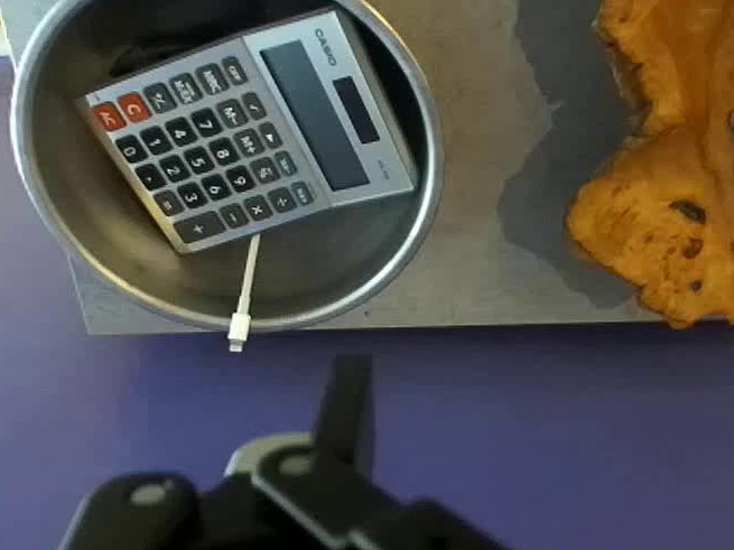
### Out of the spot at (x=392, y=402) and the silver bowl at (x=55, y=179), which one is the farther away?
The spot at (x=392, y=402)

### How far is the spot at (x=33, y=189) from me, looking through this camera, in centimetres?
41.1 centimetres

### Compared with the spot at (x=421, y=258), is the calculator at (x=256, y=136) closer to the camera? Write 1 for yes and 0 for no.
1

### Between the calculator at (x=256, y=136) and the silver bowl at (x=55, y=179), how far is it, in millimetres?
101 millimetres

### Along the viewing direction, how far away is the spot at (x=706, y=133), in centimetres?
44.7 centimetres

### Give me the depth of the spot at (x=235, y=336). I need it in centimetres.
43.4 centimetres

